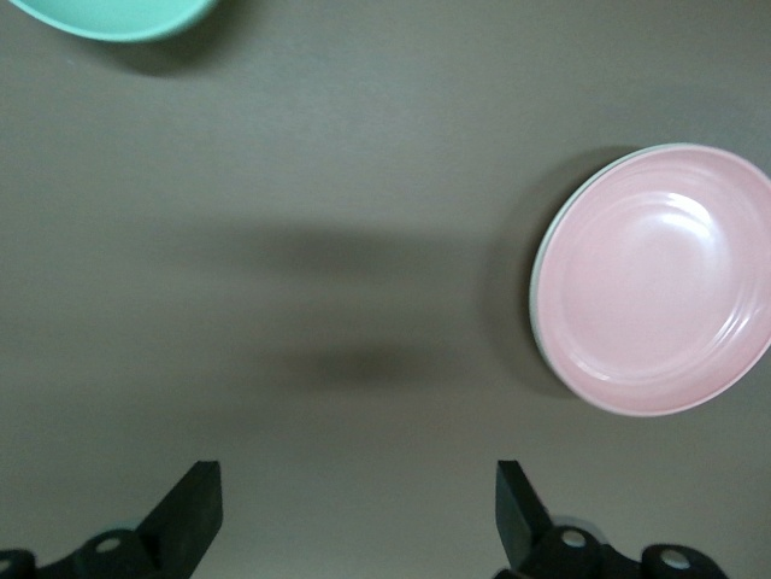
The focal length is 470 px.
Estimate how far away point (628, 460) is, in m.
0.41
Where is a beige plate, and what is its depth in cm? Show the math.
Location: (539, 316)
Endpoints: (649, 148), (649, 415)
Span in pixels = 415 − 148 = 267 px
Real span ≈ 20.2 cm
Distance from the camera = focal length × real span / span in pixels = 470 × 20.2 / 267 = 35.6 cm
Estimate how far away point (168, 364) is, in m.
0.33
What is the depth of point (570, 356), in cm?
35.4
